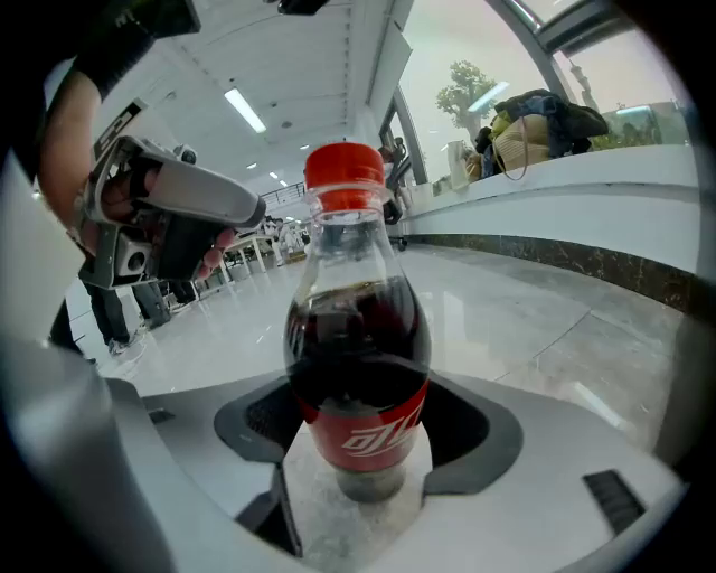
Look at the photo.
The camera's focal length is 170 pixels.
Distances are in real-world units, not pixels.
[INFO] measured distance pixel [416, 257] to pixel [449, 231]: 0.35 m
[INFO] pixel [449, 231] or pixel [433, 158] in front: Pixel [449, 231]
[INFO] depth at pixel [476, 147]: 0.67 m
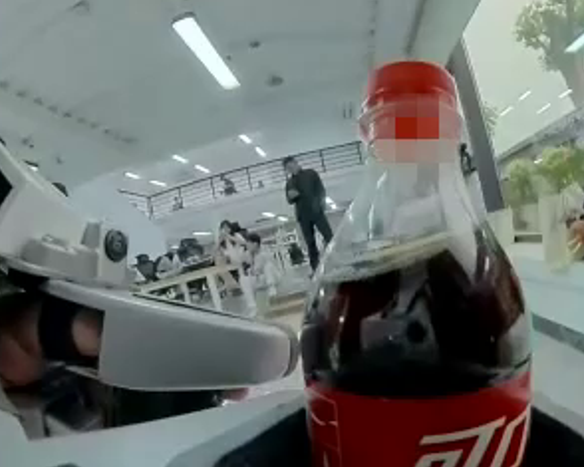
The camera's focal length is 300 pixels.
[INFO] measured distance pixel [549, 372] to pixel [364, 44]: 3.76 m
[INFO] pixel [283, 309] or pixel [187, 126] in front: Pixel [283, 309]
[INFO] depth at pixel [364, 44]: 3.25 m
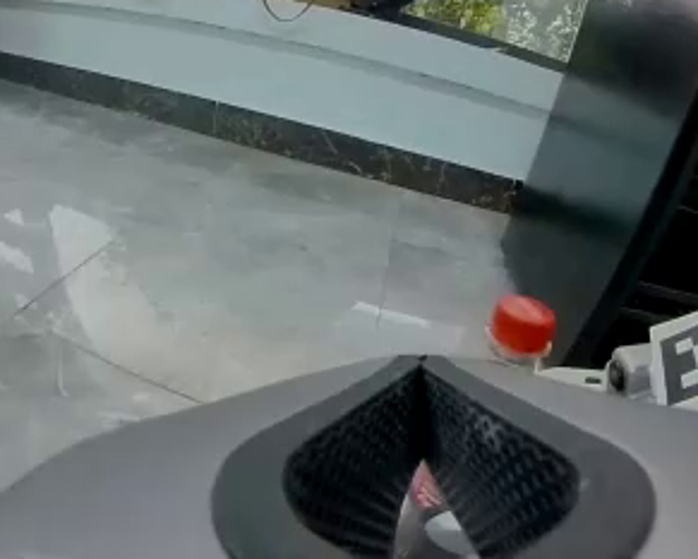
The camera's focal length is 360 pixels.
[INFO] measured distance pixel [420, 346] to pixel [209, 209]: 0.44 m
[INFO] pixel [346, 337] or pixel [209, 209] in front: Pixel [346, 337]
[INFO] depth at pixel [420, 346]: 0.46 m
